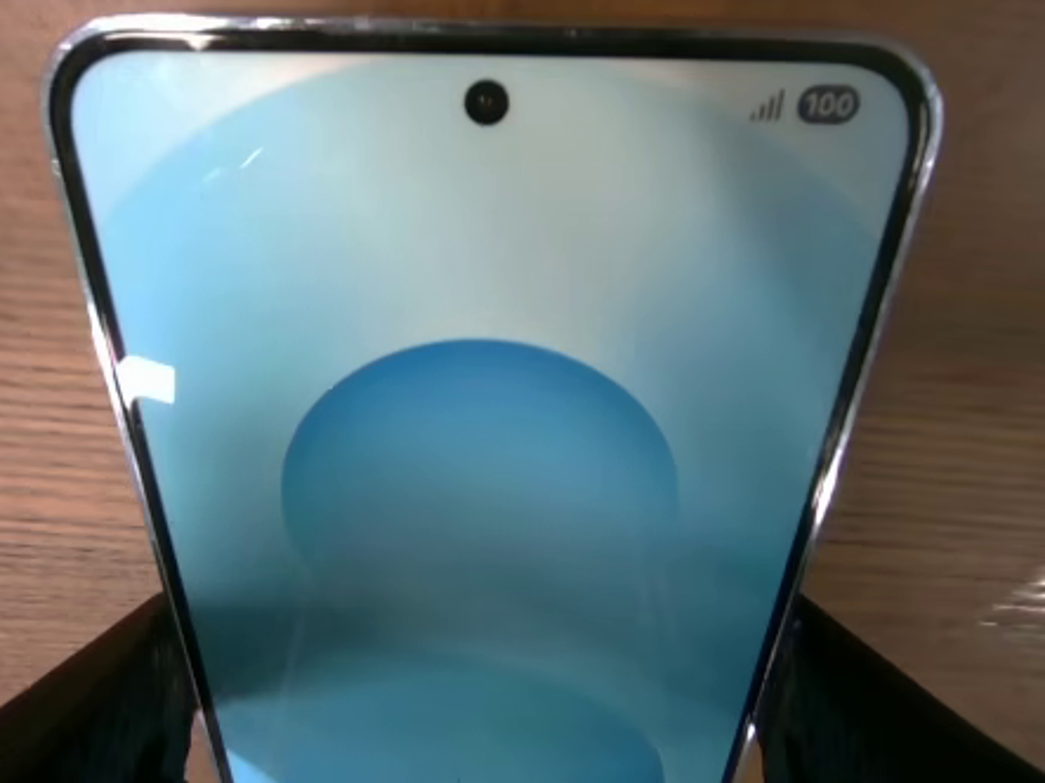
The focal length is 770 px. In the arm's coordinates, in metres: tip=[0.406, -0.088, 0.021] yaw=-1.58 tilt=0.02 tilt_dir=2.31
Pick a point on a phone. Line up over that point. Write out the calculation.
Phone: pixel (491, 255)
Going straight down, the gripper lands at: (477, 633)
Error right in the picture: about 0.002 m
Error up in the picture: about 0.052 m
Picture right, in the arm's axes = (cos(yaw), sin(yaw)) = (cos(-1.58), sin(-1.58)) = (-0.009, -1.000)
Picture up, in the arm's axes = (-sin(yaw), cos(yaw)) = (1.000, -0.009)
Move = error right * picture right + error up * picture up = 0.002 * (-0.009, -1.000) + 0.052 * (1.000, -0.009) = (0.052, -0.002) m
Target = tip + move = (0.406, -0.088) + (0.052, -0.002) = (0.458, -0.090) m
Distance to move = sqrt(0.052^2 + (-0.002)^2) = 0.052 m
Lined up before the move (within 0.02 m)? 0.052 >= 0.02, so no
